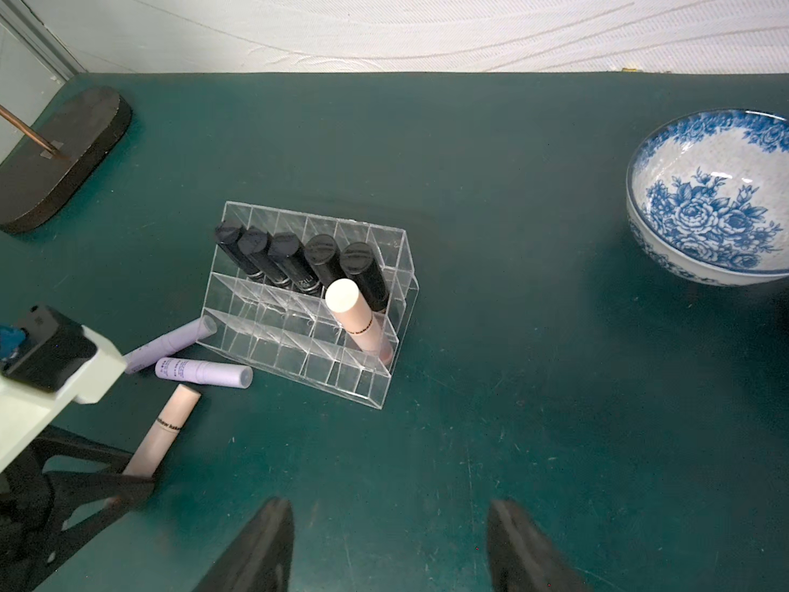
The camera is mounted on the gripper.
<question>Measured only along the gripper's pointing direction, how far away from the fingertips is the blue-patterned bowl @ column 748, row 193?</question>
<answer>19.5 cm</answer>
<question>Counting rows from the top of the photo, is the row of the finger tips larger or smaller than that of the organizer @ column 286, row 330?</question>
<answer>larger</answer>
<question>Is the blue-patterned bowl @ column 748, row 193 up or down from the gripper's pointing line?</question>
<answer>up</answer>
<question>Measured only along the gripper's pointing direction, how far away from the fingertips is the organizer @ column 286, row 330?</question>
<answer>20.1 cm</answer>
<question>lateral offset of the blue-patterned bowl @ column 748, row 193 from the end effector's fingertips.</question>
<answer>25.0 cm to the right</answer>
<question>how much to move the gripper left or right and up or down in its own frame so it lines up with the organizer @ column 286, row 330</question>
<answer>8.1 cm to the left / 5.7 cm down</answer>
